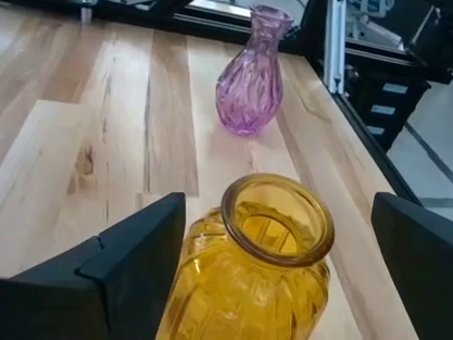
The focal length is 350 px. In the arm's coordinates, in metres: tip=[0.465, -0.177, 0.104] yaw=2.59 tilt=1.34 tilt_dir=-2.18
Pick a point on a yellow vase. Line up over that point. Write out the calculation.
Yellow vase: at (248, 294)
Where the gripper would land: (270, 242)
Gap right in the picture ≈ -0.006 m
Gap up in the picture ≈ -0.015 m
Picture right, in the arm's axes = (cos(yaw), sin(yaw)) = (cos(2.59), sin(2.59)) = (-0.852, 0.524)
Picture up, in the arm's axes = (-sin(yaw), cos(yaw)) = (-0.524, -0.852)
Move = gap right × picture right + gap up × picture up = -0.006 × (-0.852, 0.524) + (-0.015) × (-0.524, -0.852) = (0.013, 0.010) m
New position = tip + move = (0.465, -0.177) + (0.013, 0.010) = (0.478, -0.167) m
Distance to move = √(0.013² + 0.010²) = 0.016 m
Lined up already (within 0.02 m)? 0.016 < 0.02, so yes
